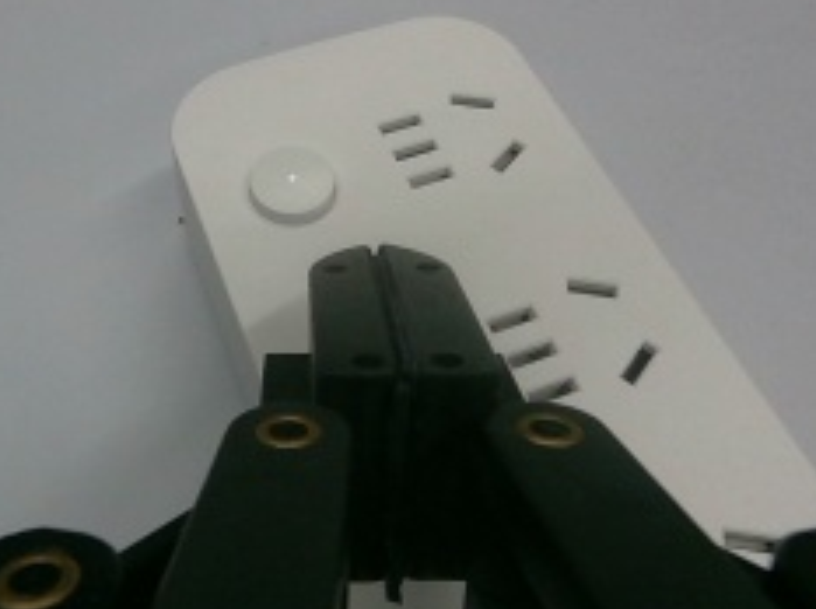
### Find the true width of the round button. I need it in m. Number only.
0.014

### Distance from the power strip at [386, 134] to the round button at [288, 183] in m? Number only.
0.022

